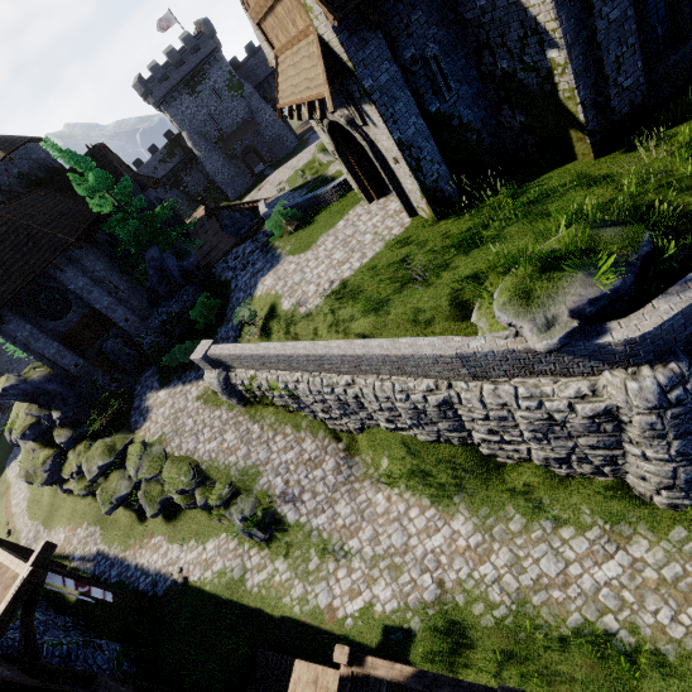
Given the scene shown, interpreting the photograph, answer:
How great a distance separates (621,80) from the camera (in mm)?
9236

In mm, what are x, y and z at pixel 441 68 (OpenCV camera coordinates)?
(2519, -7385, 10702)

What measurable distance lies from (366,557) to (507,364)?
719 centimetres

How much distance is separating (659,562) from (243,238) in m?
22.9

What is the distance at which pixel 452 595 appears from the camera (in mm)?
10220

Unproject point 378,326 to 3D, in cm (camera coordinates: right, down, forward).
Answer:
(89, -56, 1153)

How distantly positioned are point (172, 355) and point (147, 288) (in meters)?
5.25

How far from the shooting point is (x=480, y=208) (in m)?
11.6

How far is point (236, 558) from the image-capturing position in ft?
47.5

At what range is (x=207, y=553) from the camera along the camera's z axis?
1538 centimetres

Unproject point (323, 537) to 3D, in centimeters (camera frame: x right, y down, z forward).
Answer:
(-73, 609, 1300)

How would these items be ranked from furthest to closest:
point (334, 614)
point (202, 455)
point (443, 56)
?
point (202, 455)
point (334, 614)
point (443, 56)

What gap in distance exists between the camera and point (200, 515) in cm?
1697

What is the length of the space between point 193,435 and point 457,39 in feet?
56.4

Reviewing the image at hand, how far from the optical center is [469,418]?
10.2 meters

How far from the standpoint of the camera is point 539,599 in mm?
9338

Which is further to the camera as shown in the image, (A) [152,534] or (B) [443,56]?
(A) [152,534]

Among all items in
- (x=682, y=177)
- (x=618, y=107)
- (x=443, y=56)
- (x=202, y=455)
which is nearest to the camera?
(x=682, y=177)

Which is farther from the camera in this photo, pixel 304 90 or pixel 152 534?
pixel 152 534

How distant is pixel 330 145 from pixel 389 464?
40.0 feet

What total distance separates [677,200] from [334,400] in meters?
9.61

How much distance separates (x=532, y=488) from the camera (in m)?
10.5

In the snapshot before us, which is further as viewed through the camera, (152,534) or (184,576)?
(152,534)
